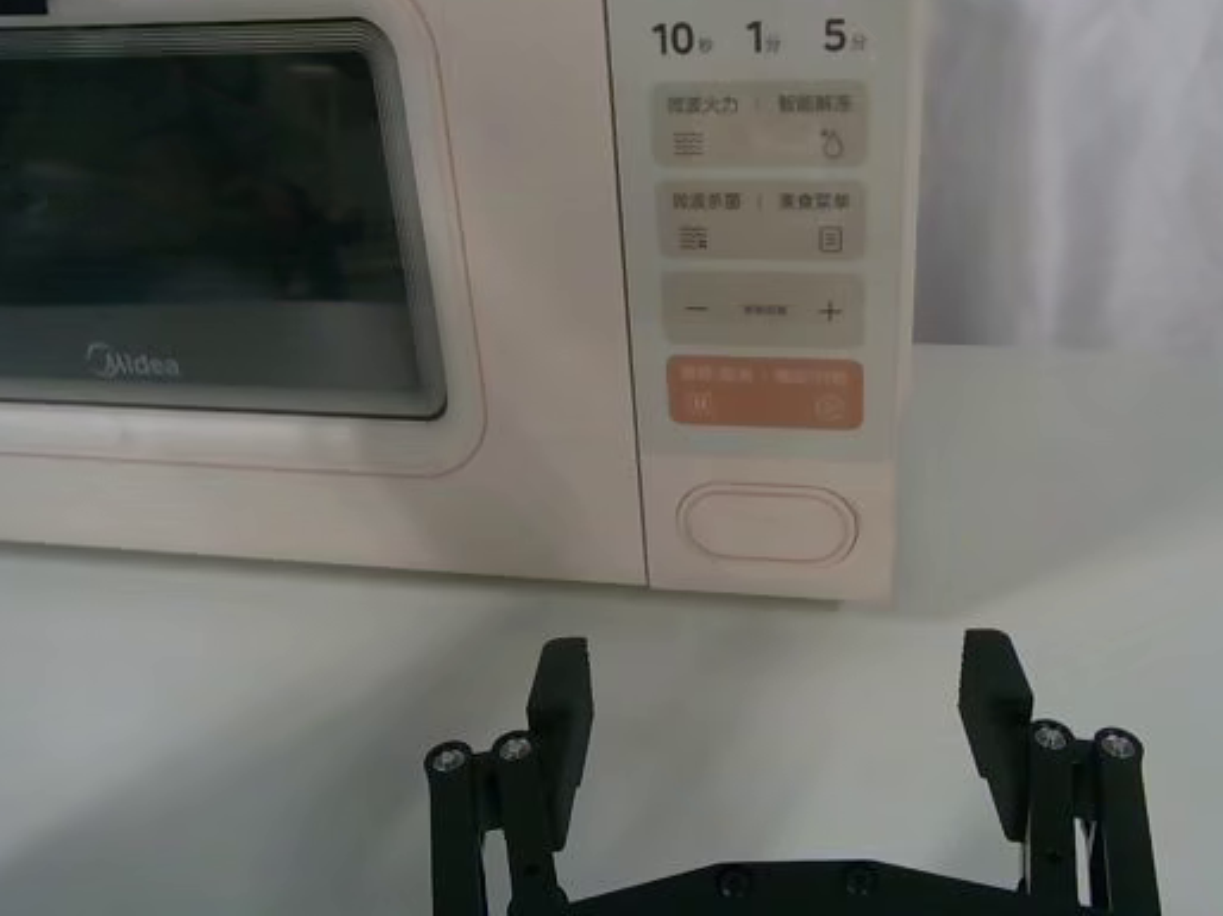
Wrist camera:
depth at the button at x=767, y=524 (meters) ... 0.299
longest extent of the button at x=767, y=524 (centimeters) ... 5.8
